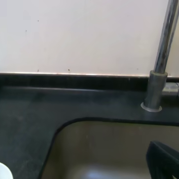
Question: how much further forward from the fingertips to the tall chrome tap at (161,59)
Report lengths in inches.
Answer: 11.7 in

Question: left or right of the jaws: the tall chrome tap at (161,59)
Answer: Right

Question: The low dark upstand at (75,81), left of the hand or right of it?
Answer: Right

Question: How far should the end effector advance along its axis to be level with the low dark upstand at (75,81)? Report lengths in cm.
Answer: 38.8 cm

